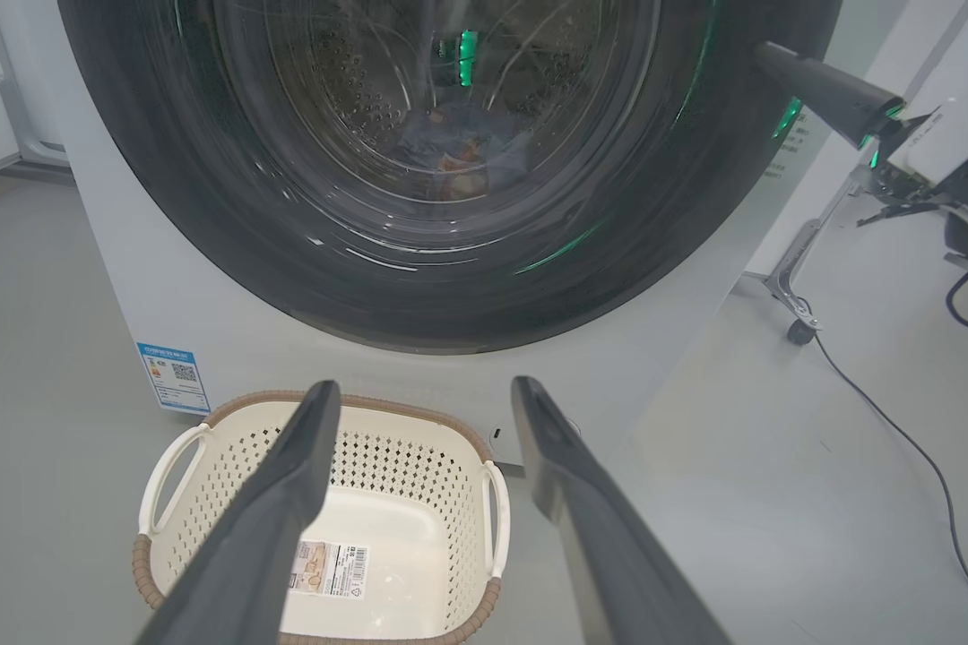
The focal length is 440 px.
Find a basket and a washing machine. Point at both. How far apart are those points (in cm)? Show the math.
Basket: at (401, 543), depth ≈ 49.0 cm
Washing machine: at (352, 213), depth ≈ 37.8 cm
Gap across the image ≈ 33.8 cm
Depth gap = 49.0 - 37.8 = 11.2 cm
Straight-line distance = √(gap across the image² + depth gap²) = √(33.8² + 11.2²) = 35.6 cm
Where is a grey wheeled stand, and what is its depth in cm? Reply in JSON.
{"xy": [779, 280], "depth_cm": 103.1}
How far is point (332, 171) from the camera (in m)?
0.375
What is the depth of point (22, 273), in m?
0.770
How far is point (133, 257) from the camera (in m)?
0.416
